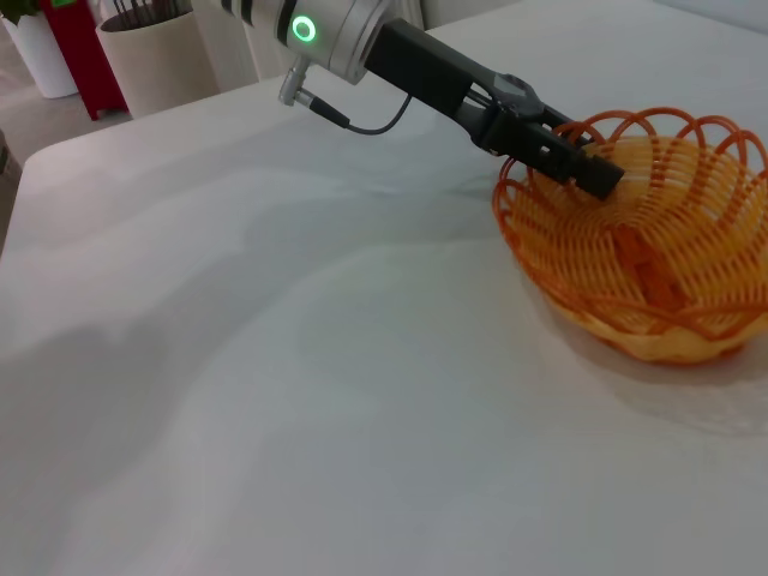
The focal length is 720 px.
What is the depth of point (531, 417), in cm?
30.1
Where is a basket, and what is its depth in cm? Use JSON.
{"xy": [657, 267], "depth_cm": 35.4}
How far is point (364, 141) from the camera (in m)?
0.565
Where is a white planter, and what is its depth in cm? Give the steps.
Position in the image: (161, 65)
Opposite edges: (114, 72), (201, 43)
Size in the image = √((201 − 114)² + (72 − 43)²) = 92 px
True size ≈ 24.2 cm
Distance from the camera = focal length × true size ÷ size in the image = 720 × 24.2 ÷ 92 = 189.4 cm
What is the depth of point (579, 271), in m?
0.363
